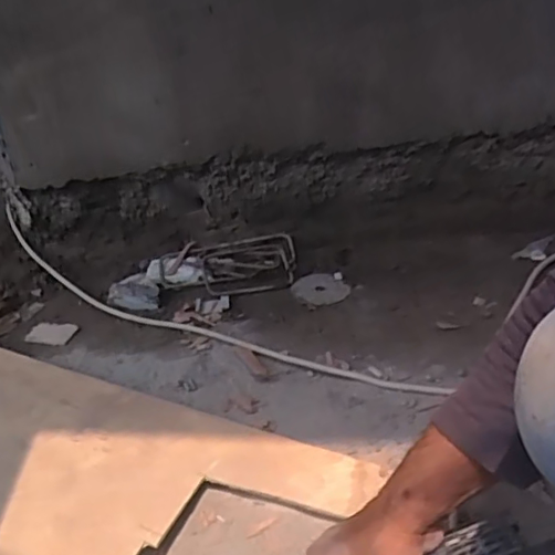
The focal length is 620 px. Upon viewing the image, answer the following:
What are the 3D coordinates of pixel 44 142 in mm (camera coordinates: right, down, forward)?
(-427, -249, 1099)

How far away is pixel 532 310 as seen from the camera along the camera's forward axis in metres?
0.45

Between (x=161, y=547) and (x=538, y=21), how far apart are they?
0.88m

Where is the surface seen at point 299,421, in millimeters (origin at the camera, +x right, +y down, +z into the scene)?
(26, 181, 784)

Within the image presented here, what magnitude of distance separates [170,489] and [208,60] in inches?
27.38

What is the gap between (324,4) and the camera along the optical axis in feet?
3.10

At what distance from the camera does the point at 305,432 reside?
765 millimetres

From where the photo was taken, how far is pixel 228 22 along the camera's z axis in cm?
100.3

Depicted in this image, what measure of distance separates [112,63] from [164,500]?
0.69 m

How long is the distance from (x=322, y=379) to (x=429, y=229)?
0.40 meters

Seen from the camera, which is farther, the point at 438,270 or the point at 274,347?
the point at 438,270

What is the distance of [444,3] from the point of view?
3.055 feet

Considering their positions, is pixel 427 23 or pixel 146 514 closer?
pixel 146 514

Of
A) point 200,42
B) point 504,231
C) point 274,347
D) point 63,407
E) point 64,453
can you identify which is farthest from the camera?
point 504,231

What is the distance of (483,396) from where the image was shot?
0.46 meters

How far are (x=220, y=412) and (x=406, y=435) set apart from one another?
0.24 meters

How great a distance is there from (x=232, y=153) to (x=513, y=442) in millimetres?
755

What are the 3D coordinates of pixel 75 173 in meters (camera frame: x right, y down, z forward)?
(-0.377, -0.195, 1.122)

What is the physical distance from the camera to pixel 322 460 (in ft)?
2.35

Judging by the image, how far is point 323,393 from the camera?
82.7 centimetres

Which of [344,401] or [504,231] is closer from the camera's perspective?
[344,401]

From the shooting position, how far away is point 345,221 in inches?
44.82

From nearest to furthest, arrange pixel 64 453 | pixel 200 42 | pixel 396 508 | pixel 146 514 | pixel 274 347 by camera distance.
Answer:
pixel 396 508, pixel 146 514, pixel 64 453, pixel 274 347, pixel 200 42
